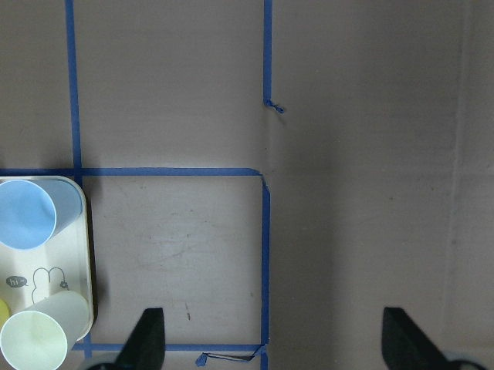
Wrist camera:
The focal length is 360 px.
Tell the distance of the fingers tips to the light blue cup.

40.7 cm

